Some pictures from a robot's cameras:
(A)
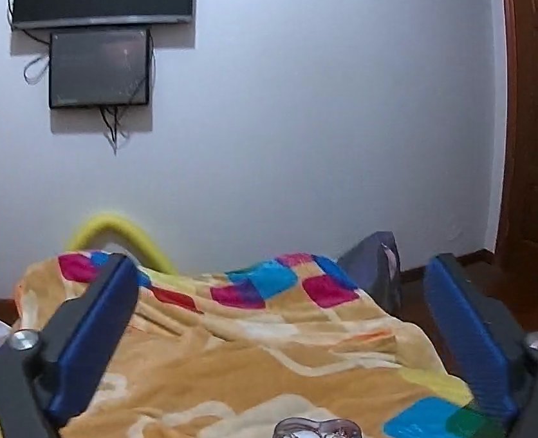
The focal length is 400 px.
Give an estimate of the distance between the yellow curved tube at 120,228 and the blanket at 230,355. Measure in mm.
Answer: 1085 mm
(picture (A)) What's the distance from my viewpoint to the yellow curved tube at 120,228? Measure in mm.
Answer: 1504 mm
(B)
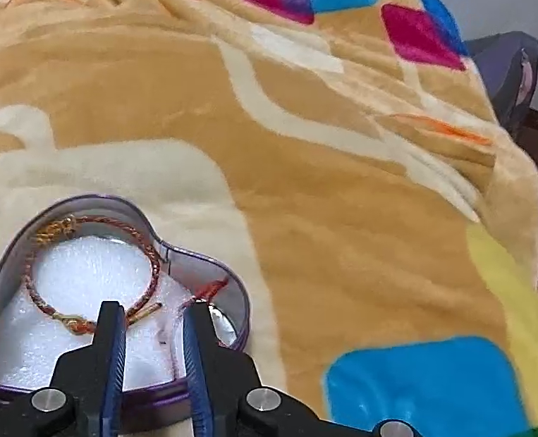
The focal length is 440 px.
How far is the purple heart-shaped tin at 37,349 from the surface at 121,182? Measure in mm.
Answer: 111 mm
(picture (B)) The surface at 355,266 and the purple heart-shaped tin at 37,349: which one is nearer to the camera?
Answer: The purple heart-shaped tin at 37,349
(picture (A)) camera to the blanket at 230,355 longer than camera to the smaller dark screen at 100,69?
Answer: No
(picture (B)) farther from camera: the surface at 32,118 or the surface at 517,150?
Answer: The surface at 517,150
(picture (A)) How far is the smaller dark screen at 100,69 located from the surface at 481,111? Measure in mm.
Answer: 1965 mm
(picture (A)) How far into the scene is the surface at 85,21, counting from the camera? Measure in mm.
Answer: 1214 mm
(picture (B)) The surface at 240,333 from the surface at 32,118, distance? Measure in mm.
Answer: 185 mm
